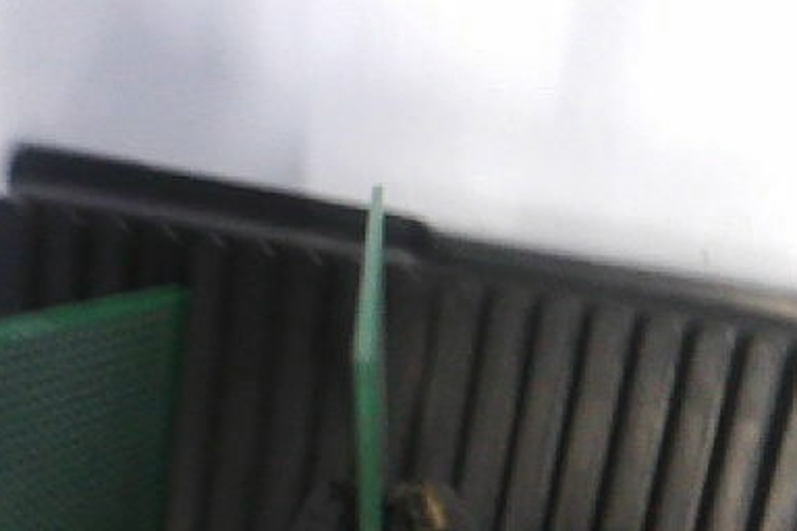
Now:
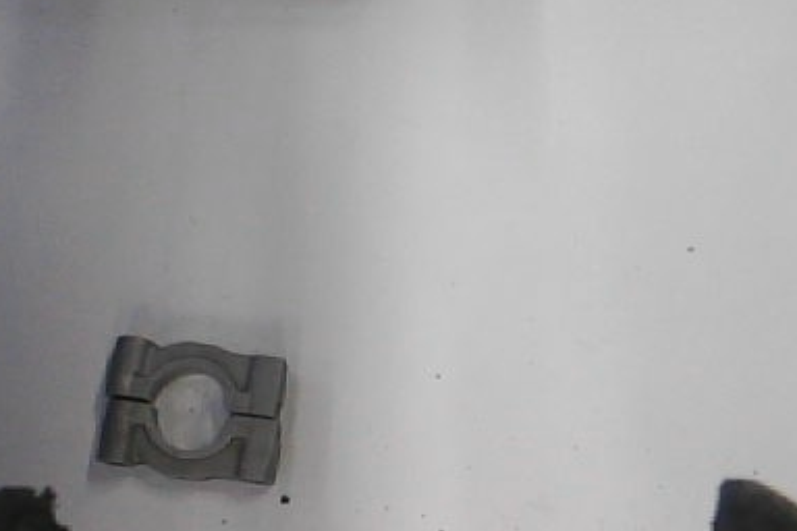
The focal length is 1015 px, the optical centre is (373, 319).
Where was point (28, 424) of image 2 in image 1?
out of view
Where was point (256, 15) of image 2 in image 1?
out of view
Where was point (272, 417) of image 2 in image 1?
out of view
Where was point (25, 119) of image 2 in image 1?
out of view
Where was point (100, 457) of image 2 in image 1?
out of view
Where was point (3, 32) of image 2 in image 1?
out of view
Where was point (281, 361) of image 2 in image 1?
out of view
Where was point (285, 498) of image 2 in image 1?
out of view
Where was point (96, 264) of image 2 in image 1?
out of view
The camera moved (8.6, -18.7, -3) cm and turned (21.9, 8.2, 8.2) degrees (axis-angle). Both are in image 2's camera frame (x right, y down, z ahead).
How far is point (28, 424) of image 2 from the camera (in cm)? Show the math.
Match in image 1: out of view, so can't triangulate
Depth by eye ≈ 31.0 cm
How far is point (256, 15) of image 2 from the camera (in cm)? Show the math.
Match in image 1: out of view, so can't triangulate
Depth by eye ≈ 35.1 cm
